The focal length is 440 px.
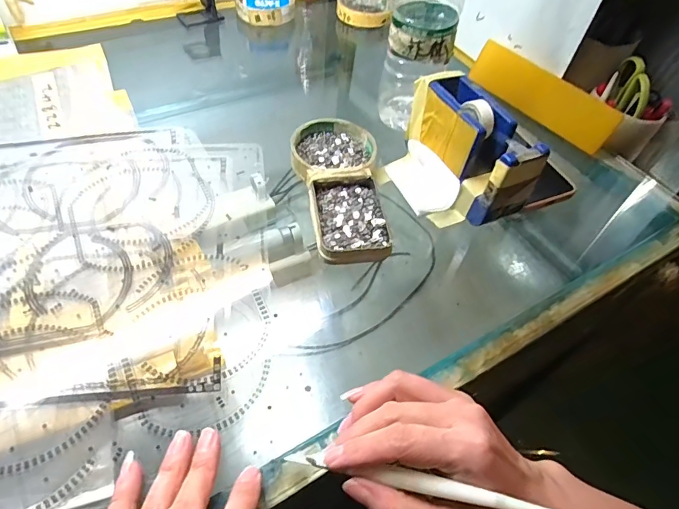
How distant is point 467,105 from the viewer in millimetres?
396

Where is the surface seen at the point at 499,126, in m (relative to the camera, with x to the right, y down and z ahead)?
(0.139, -0.112, 0.387)

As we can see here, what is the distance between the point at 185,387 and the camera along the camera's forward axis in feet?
0.930

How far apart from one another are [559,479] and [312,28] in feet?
2.356

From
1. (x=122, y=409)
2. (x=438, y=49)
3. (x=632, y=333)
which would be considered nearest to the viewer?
(x=122, y=409)

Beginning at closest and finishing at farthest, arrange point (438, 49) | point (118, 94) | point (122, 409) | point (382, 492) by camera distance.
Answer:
point (382, 492) → point (122, 409) → point (438, 49) → point (118, 94)

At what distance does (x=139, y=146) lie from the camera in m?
0.420

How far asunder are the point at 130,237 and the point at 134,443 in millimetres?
158

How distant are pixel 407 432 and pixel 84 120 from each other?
421 millimetres

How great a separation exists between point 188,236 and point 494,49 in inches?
17.47

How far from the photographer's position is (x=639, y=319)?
1.284 meters

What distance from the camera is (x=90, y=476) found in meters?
0.253

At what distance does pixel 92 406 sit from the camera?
0.883 feet

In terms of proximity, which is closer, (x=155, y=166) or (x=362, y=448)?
(x=362, y=448)

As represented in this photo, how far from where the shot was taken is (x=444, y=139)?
0.406m

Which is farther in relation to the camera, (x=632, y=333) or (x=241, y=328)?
(x=632, y=333)

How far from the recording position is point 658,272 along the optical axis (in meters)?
0.423

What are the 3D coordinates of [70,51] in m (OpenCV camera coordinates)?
(-0.311, -0.234, 0.513)

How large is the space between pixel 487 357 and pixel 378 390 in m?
0.107

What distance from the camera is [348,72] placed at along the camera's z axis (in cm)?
91.3

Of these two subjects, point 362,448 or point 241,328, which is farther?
point 241,328

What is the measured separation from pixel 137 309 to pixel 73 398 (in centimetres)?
6.5

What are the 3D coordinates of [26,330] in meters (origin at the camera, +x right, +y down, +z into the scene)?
(-0.206, 0.050, 0.292)
